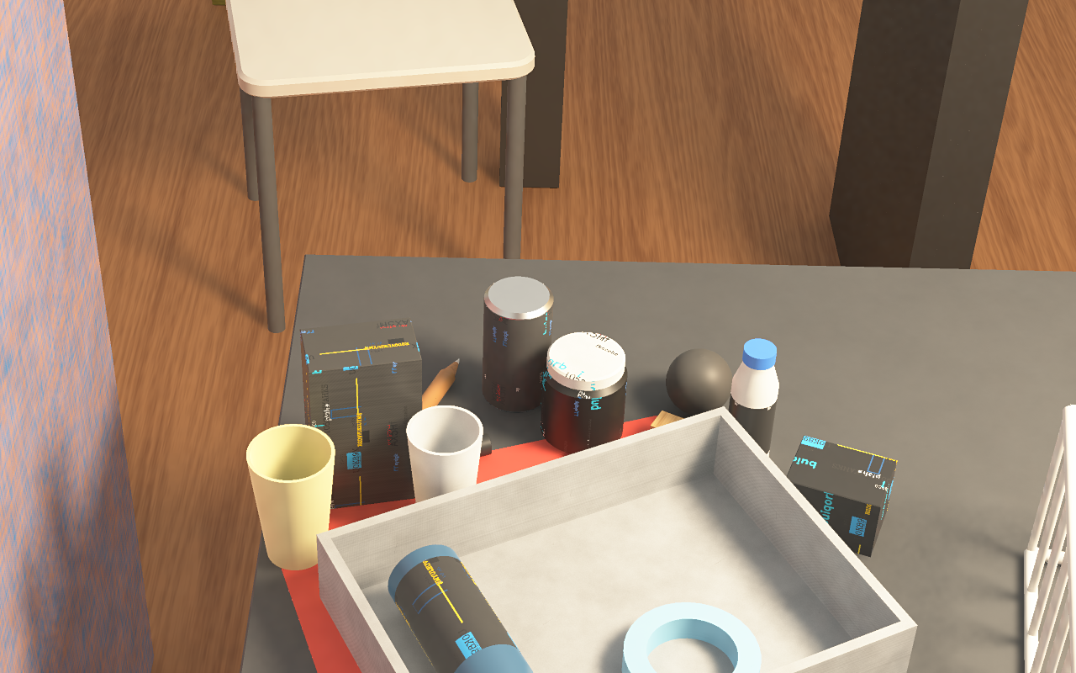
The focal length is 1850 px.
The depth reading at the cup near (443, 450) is 1.7 m.
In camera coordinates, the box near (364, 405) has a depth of 1.6 m.
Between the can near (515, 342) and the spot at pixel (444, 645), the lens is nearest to the spot at pixel (444, 645).
